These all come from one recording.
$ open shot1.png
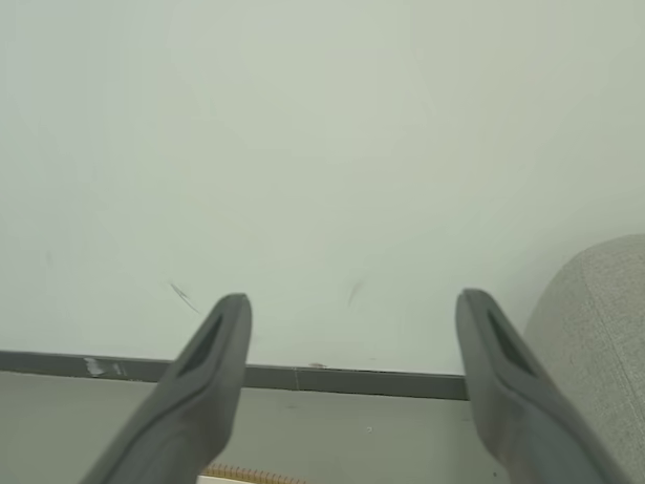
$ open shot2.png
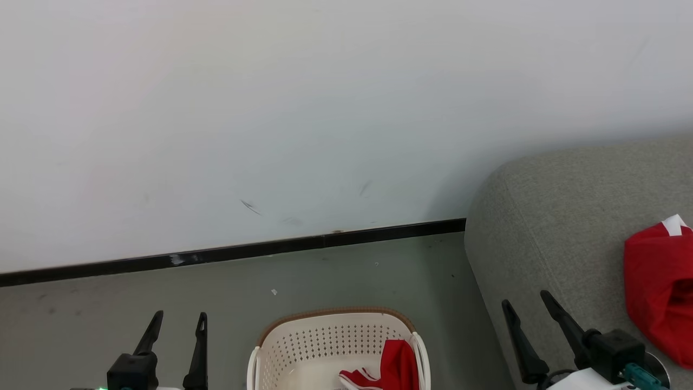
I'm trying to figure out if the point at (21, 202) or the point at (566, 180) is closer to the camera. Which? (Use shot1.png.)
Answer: The point at (566, 180).
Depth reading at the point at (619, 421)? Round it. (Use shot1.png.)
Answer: 31 cm.
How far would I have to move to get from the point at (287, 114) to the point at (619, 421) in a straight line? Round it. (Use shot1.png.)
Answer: 44 cm.
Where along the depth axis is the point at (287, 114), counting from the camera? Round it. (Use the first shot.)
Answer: 60 cm.
